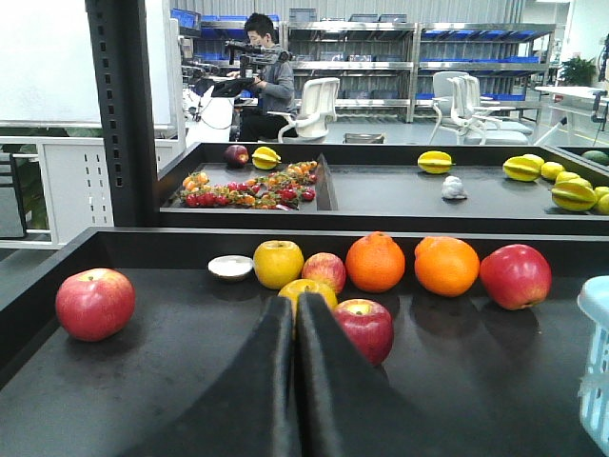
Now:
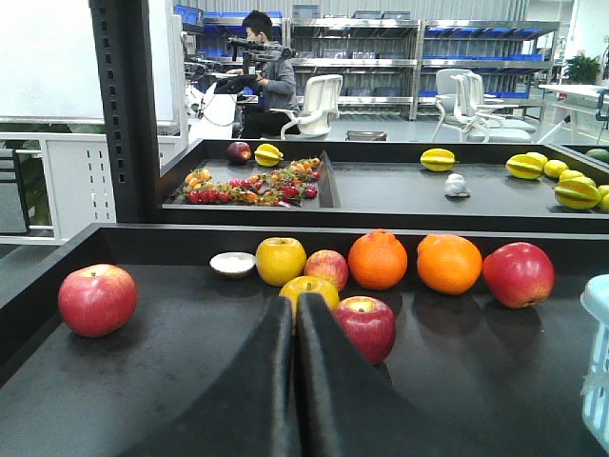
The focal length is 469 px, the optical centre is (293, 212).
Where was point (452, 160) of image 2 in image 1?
[449, 162]
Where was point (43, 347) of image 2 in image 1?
[40, 351]
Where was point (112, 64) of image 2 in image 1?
[109, 68]
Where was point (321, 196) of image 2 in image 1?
[318, 199]
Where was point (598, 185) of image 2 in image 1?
[594, 186]
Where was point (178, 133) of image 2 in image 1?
[175, 137]
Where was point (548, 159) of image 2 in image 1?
[545, 161]
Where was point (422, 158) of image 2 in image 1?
[420, 160]
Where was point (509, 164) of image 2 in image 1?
[506, 166]
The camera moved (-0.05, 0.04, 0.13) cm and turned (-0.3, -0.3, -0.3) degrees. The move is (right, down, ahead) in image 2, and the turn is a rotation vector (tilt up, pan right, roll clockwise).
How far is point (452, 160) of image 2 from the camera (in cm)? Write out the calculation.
In image 1: (449, 162)
Lens distortion: small
Without the rotation = (449, 162) rotated by (0.3, 0.3, 0.3) degrees = (452, 160)
Disparity in x = 452 - 452 = 0 px, too small to triangulate
Depth ~ 148.3 cm
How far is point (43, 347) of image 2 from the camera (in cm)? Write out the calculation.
In image 1: (40, 351)
Lens distortion: small
Without the rotation = (40, 351) rotated by (0.3, 0.3, 0.3) degrees = (43, 347)
Disparity in x = 43 - 43 = 0 px, too small to triangulate
Depth ~ 60.8 cm
